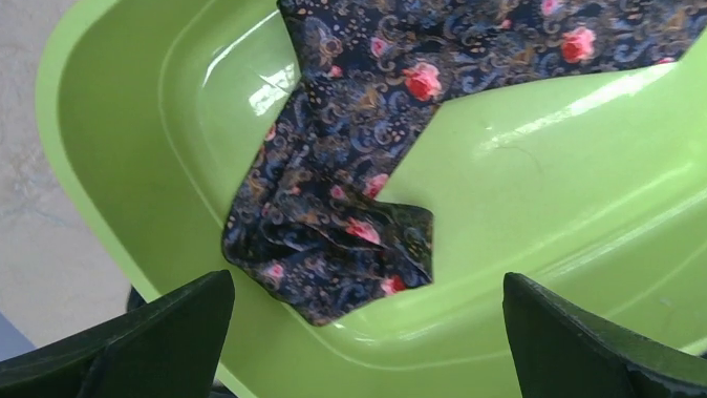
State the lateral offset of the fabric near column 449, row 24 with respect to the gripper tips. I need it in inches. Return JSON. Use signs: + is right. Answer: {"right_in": 1.4}
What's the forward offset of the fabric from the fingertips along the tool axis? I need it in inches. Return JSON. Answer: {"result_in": 4.7}
